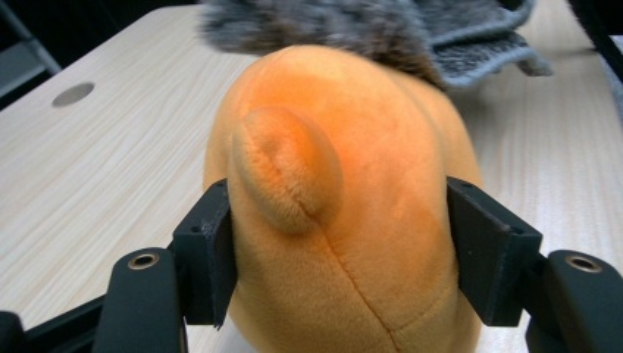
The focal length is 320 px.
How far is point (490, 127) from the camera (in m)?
0.218
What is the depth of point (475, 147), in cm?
20.8
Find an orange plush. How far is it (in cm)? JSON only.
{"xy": [338, 144], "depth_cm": 7.8}
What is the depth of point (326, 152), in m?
0.074
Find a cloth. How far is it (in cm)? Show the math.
Position in the image: (448, 40)
Edge pixels: (212, 44), (526, 44)
Apparent size = 526 - 212 = 314 px
Actual size ≈ 15.0 cm
Depth = focal length · actual size / apparent size = 320 · 15.0 / 314 = 15.3 cm
